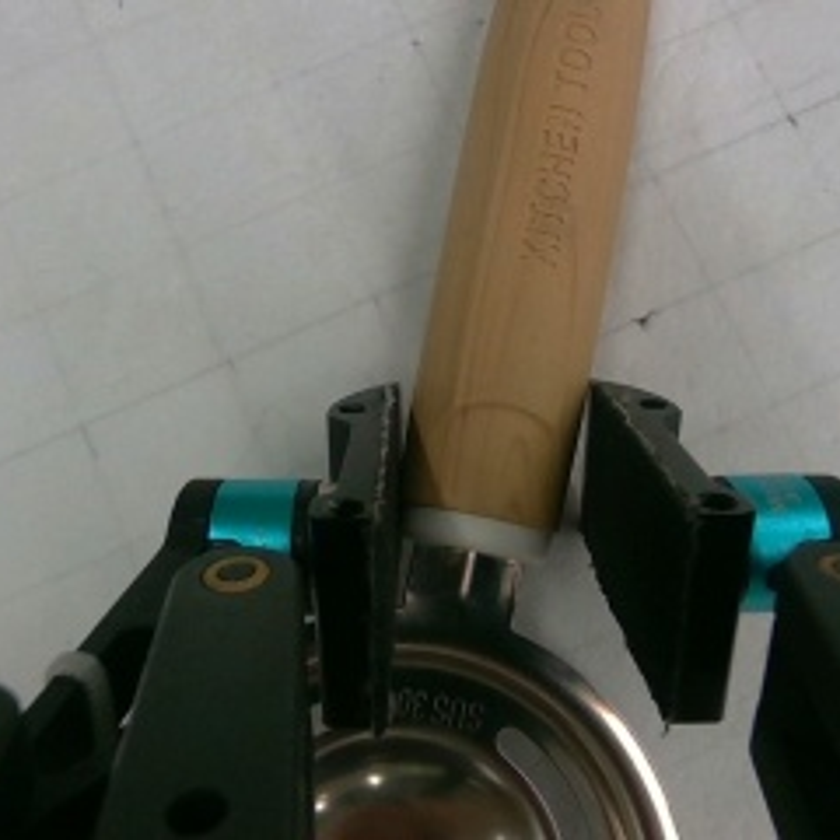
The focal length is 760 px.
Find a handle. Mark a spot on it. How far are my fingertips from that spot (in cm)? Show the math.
Where the fingertips would meet: pixel (475, 463), depth ≈ 11.2 cm
Handle: pixel (533, 211), depth ≈ 10.0 cm
Ahead = object depth − fingertip depth = 10.0 − 11.2 = -1.2 cm
Right of the fingertips ≈ 0.7 cm
Down from the fingertips ≈ -3.4 cm
Total distance = √(ahead² + right² + down²) = √((-1.2)² + 0.7² + (-3.4)²) = 3.7 cm
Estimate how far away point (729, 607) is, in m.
0.067
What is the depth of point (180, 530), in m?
0.072
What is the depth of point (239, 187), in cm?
11.9
